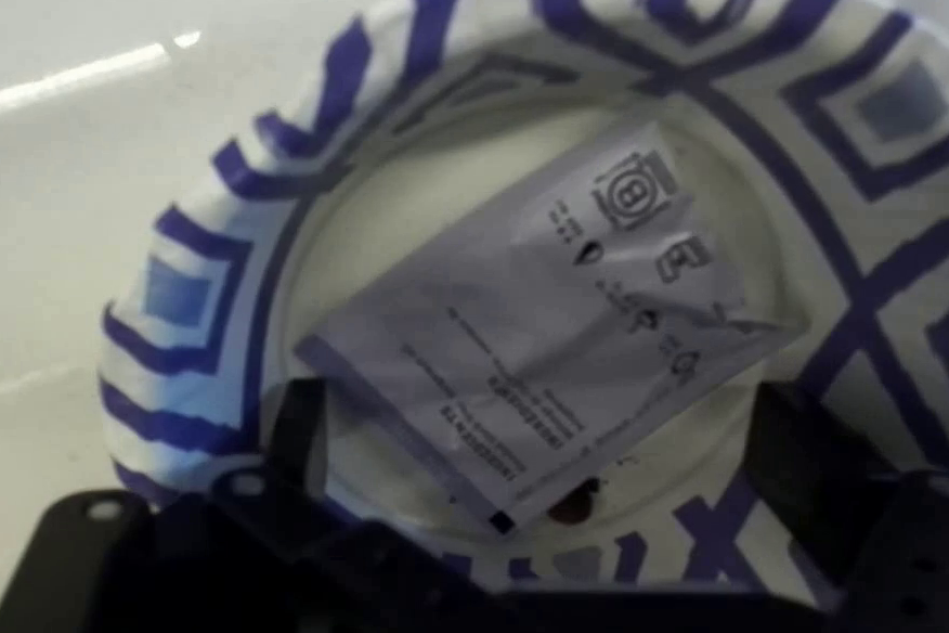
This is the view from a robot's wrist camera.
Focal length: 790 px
Input: If you stood where the camera is, facing the same way, which way, left or right, would you turn your head to look straight at the blue-and-white patterned bowl at (911, 219)?
Output: right
Input: After turning this image 90 degrees to the left, is the blue-and-white patterned bowl at (911, 219) in the bottom or top half?
Output: top
